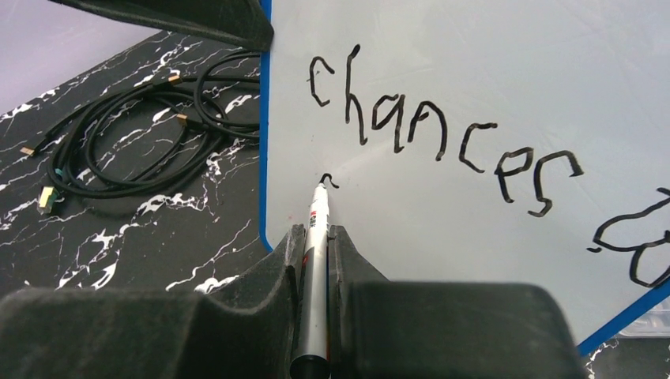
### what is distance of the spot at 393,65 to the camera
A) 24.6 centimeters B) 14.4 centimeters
B

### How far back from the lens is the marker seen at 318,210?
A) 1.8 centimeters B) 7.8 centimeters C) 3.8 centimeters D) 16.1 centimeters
D

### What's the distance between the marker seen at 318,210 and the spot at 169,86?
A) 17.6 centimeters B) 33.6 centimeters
B

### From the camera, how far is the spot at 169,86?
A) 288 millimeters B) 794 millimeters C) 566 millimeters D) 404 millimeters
D

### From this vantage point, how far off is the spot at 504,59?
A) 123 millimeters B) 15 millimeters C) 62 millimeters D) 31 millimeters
A

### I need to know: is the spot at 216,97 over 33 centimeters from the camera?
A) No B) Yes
B

